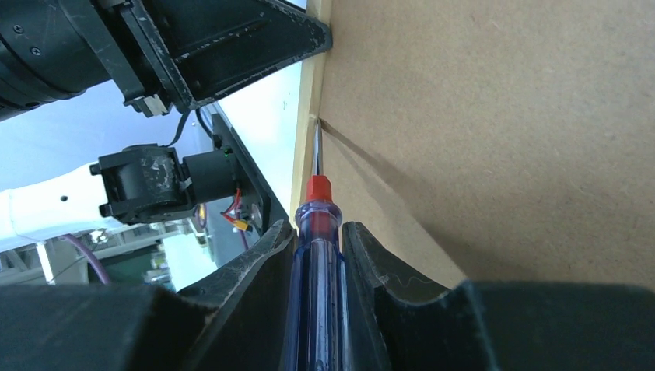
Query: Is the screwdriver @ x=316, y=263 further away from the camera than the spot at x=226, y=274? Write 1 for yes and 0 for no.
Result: 1
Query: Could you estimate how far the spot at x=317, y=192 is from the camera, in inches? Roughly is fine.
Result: 6 inches.
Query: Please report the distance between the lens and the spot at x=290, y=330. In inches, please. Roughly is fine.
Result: The depth is 4 inches.
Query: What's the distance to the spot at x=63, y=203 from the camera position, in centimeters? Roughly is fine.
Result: About 34 centimeters.
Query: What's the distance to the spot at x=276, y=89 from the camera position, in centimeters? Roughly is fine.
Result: Close to 28 centimeters.
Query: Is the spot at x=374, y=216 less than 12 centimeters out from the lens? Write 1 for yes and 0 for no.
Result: 0
